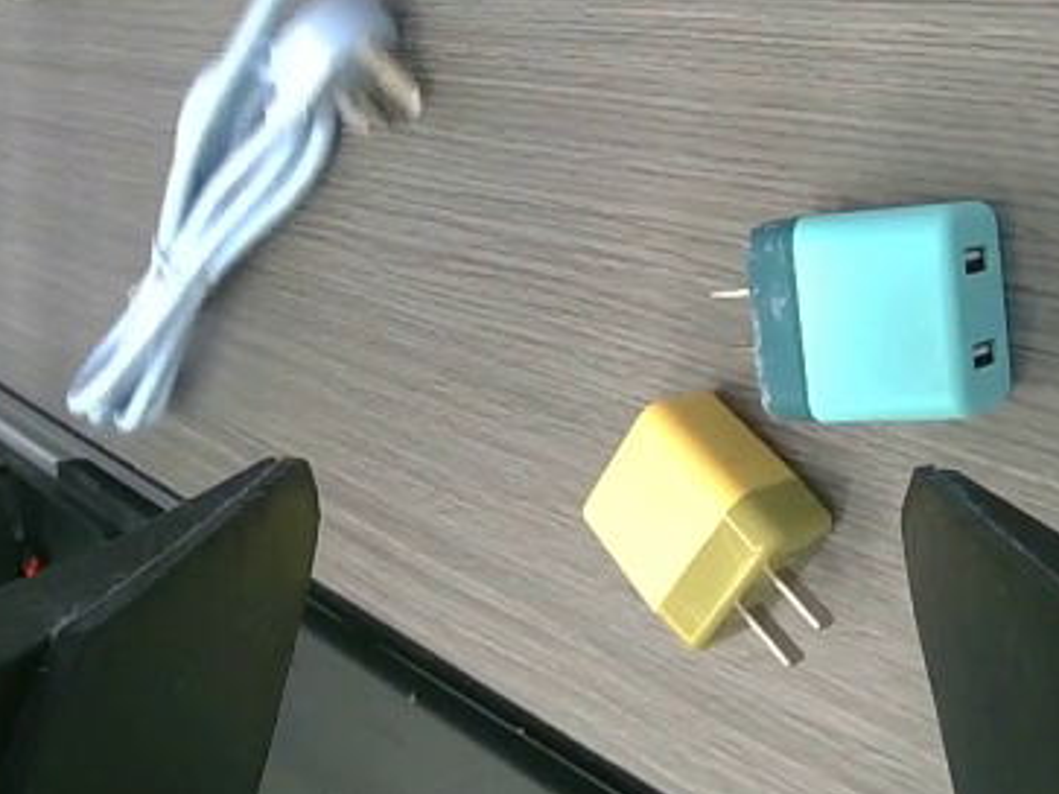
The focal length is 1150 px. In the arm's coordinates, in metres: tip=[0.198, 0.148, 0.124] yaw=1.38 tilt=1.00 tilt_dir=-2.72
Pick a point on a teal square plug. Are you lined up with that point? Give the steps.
Teal square plug: pixel (876, 302)
Spot straight below the gripper: (914, 404)
Error right in the image ≈ -0.008 m
Error up in the image ≈ 0.018 m
Image right, in the arm's axes = (cos(yaw), sin(yaw)) = (cos(1.38), sin(1.38)) = (0.190, 0.982)
Image up, in the arm's axes = (-sin(yaw), cos(yaw)) = (-0.982, 0.190)
Move = error right × image right + error up × image up = -0.008 × (0.190, 0.982) + 0.018 × (-0.982, 0.190) = (-0.019, -0.004) m
Target = tip + move = (0.198, 0.148) + (-0.019, -0.004) = (0.179, 0.144) m
Length of the move = √((-0.019)² + (-0.004)²) = 0.019 m
Lined up (within 0.02 m)? 0.019 < 0.02, so yes
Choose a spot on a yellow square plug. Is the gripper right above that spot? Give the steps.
Yellow square plug: pixel (695, 506)
Spot straight below the gripper: (914, 404)
Error right in the image ≈ -0.051 m
Error up in the image ≈ -0.029 m
Image right, in the arm's axes = (cos(yaw), sin(yaw)) = (cos(1.38), sin(1.38)) = (0.190, 0.982)
Image up, in the arm's axes = (-sin(yaw), cos(yaw)) = (-0.982, 0.190)
Move = error right × image right + error up × image up = -0.051 × (0.190, 0.982) + (-0.029) × (-0.982, 0.190) = (0.019, -0.056) m
Target = tip + move = (0.198, 0.148) + (0.019, -0.056) = (0.217, 0.092) m
Length of the move = √(0.019² + (-0.056)²) = 0.059 m
Lined up (within 0.02 m)? 0.059 ≥ 0.02, so no
